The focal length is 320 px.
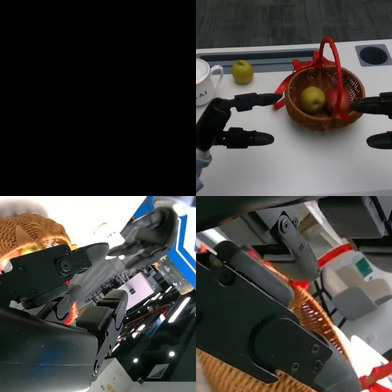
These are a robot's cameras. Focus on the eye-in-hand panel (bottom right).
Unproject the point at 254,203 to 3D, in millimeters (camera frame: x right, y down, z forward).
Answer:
(-9, -20, 73)

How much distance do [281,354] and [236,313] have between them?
1.9 cm

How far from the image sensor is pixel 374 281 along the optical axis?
3.174 m

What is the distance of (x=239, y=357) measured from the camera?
0.098 metres

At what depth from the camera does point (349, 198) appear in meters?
0.117

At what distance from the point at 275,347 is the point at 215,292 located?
2.4cm

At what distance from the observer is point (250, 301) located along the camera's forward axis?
96mm

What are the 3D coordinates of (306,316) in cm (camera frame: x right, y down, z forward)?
(1.8, 2.8, 42.4)

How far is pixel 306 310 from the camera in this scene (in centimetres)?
42.2

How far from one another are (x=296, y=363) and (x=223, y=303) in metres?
0.030

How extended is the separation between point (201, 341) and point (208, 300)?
0.036ft

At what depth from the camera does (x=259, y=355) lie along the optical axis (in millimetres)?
99

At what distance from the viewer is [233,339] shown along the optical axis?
0.096 m

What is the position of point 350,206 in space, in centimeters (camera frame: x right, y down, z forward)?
(2.1, -3.3, 12.0)

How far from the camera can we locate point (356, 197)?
115mm

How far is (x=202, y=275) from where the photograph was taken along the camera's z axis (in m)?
0.089

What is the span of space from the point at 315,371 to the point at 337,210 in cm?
6.1

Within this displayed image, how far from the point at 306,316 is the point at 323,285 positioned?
264.2 centimetres
